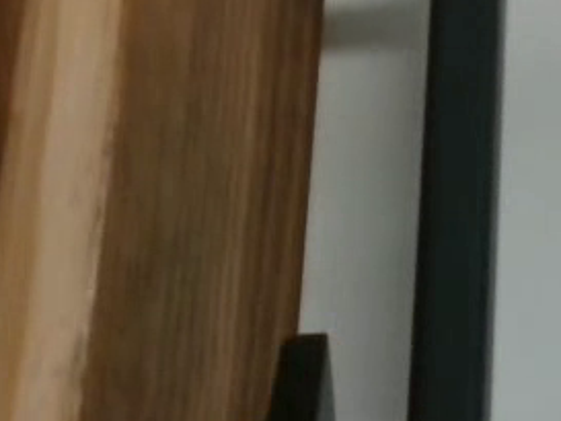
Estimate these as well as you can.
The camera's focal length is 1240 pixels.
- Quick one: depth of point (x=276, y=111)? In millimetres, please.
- 287 millimetres
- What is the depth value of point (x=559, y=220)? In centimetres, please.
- 29.1 centimetres
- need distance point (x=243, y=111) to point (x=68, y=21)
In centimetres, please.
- 5.7 centimetres
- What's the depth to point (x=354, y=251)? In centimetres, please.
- 30.5 centimetres
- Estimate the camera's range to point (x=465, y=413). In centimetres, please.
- 22.8 centimetres
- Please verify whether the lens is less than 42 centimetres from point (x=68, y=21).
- Yep
